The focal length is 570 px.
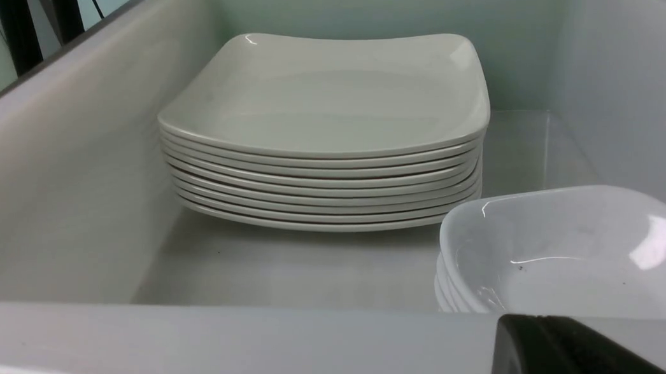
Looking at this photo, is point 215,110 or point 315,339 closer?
point 315,339

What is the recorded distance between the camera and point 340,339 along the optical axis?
0.144 meters

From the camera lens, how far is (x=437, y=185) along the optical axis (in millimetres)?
374

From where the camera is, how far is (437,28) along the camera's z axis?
1.898ft

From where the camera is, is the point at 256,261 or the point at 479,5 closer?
the point at 256,261

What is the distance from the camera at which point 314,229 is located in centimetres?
39.8

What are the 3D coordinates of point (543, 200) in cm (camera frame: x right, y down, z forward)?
(10.7, 0.7, 29.6)

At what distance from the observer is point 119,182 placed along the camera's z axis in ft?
1.209

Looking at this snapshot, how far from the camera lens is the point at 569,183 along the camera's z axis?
0.475 meters

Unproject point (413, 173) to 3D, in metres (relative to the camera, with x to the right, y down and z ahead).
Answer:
(0.052, -0.009, 0.369)

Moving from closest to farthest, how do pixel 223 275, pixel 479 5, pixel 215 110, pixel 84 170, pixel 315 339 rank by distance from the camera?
pixel 315 339
pixel 84 170
pixel 223 275
pixel 215 110
pixel 479 5

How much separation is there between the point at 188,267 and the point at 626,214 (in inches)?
10.81

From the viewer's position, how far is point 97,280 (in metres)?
0.336

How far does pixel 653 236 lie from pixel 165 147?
0.303 meters

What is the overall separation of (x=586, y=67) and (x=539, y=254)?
0.306 m

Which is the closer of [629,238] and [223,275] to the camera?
[629,238]

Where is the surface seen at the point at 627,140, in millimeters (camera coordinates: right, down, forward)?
(218, -34, 433)

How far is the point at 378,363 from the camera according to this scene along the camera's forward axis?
138 mm

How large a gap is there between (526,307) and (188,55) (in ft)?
1.211

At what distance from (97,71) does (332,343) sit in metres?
0.278

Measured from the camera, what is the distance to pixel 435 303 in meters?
0.360

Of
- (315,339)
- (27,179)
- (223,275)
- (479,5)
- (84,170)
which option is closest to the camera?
(315,339)

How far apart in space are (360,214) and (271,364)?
0.255 meters
